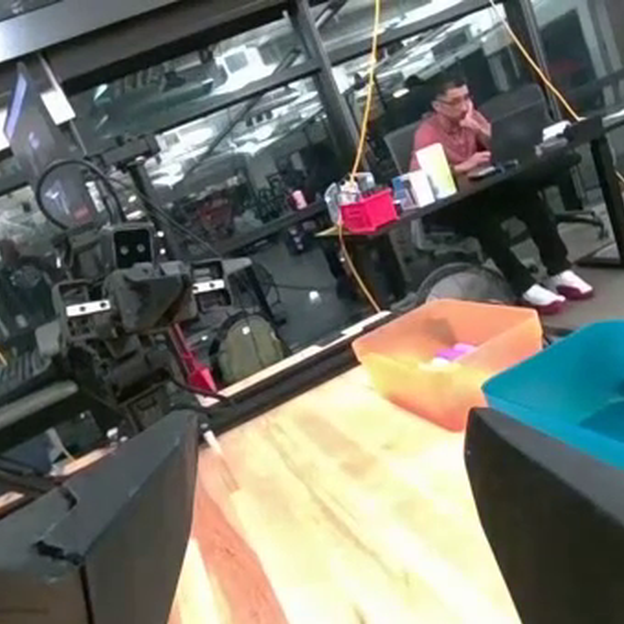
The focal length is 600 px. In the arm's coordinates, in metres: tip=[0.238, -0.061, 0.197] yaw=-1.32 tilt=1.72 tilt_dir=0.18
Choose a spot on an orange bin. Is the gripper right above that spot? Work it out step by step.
Orange bin: at (432, 386)
Spot straight below the gripper: below the image
Error right in the image ≈ 0.070 m
Error up in the image ≈ 0.410 m
Image right, in the arm's axes = (cos(yaw), sin(yaw)) = (cos(-1.32), sin(-1.32)) = (0.248, -0.969)
Image up, in the arm's axes = (-sin(yaw), cos(yaw)) = (0.969, 0.248)
Move = error right · image right + error up · image up = 0.070 · (0.248, -0.969) + 0.410 · (0.969, 0.248) = (0.415, 0.034) m
New position = tip + move = (0.238, -0.061) + (0.415, 0.034) = (0.653, -0.027) m
Length of the move = √(0.415² + 0.034²) = 0.416 m
Lined up (within 0.02 m)? 0.416 ≥ 0.02, so no
